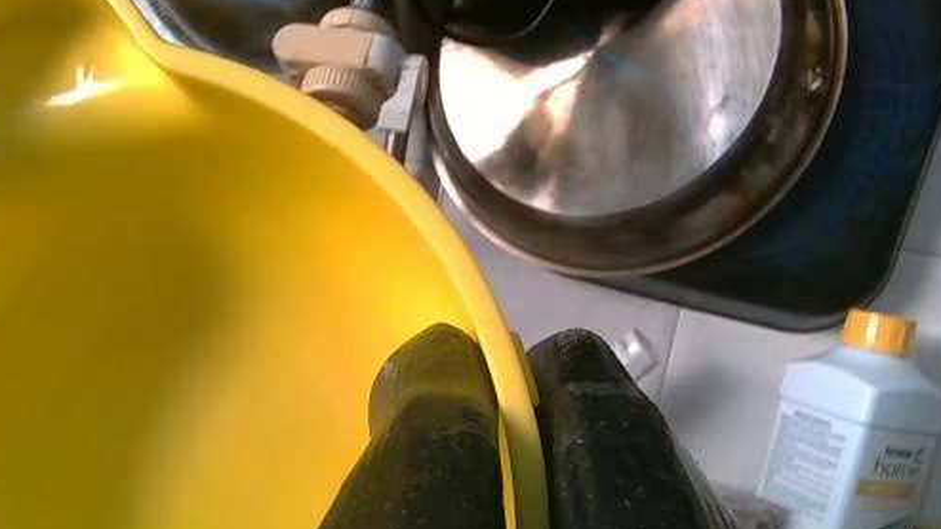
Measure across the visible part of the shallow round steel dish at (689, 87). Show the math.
True size ≈ 26.3 cm
Endpoints: (463, 206), (842, 7)
Size in pixels = √((842 − 463)² + (206 − 7)²) = 428 px
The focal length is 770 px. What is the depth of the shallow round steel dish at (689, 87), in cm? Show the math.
Distance = focal length × true size / size in pixels = 770 × 26.3 / 428 = 47.3 cm
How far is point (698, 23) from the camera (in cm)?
45.2
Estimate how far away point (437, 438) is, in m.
0.067
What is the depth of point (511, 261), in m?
0.567
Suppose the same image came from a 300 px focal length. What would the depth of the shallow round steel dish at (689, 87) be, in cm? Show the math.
Distance = focal length × true size / size in pixels = 300 × 26.3 / 428 = 18.4 cm
